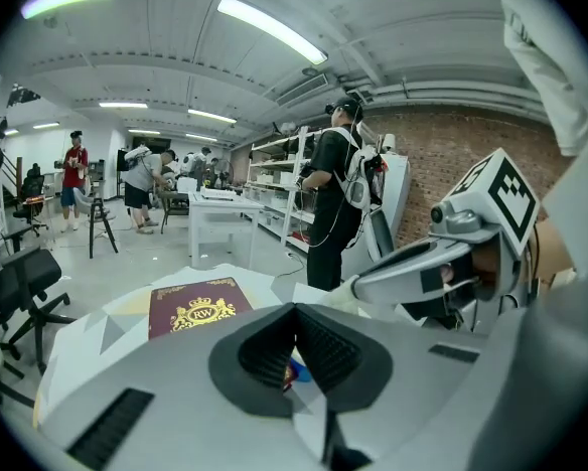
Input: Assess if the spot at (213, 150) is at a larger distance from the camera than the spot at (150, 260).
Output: Yes
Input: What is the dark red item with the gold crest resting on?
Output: The table with the geometric pattern
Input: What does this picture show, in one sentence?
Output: It shows a wide view from a gripper over a patterned table in a bright workshop where several people are standing or working.
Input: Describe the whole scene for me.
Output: A gripper is held over a table with a grey and white geometric pattern, where a dark red item with a gold crest lies. Behind it is a large workshop with white tables, shelving, black office chairs and a brick wall. Several people are standing around the room, and some of them wear backpacks.
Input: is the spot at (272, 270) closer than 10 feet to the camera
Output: Yes
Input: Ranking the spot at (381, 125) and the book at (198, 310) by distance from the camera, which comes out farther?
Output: The spot at (381, 125)
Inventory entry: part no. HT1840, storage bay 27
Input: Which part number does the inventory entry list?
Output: HT1840
